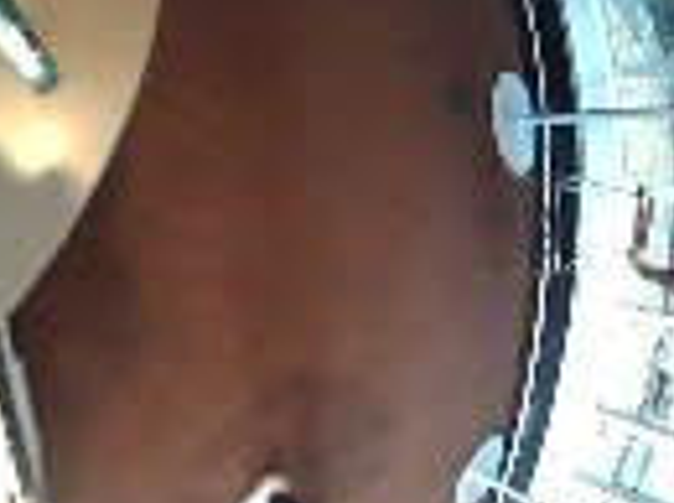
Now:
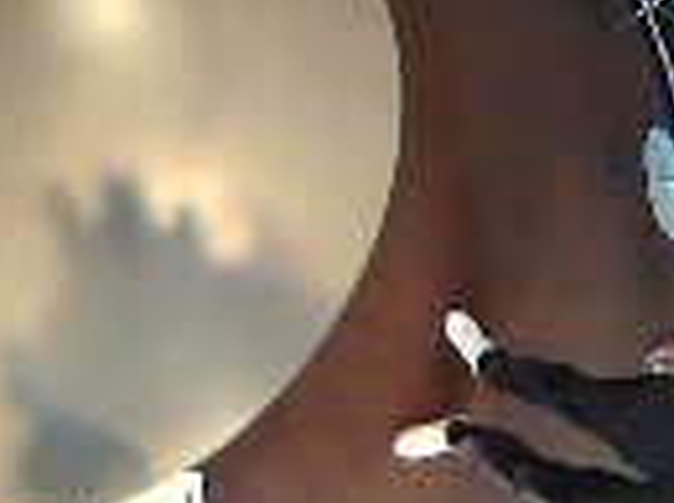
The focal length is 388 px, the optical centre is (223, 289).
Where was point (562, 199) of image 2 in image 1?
[402, 129]
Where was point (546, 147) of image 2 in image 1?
[389, 80]
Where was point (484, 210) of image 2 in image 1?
[320, 135]
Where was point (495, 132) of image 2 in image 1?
[335, 61]
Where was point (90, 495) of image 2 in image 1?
out of view
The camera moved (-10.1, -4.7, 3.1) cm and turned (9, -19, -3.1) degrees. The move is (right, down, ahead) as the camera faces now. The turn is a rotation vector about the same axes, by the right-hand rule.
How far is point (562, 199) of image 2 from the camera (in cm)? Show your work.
Match in image 1: (402, 129)
Lens distortion: too large to triangulate
Estimated depth ≈ 117.1 cm
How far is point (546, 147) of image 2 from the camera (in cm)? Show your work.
Match in image 1: (389, 80)
Lens distortion: too large to triangulate
Estimated depth ≈ 116.3 cm
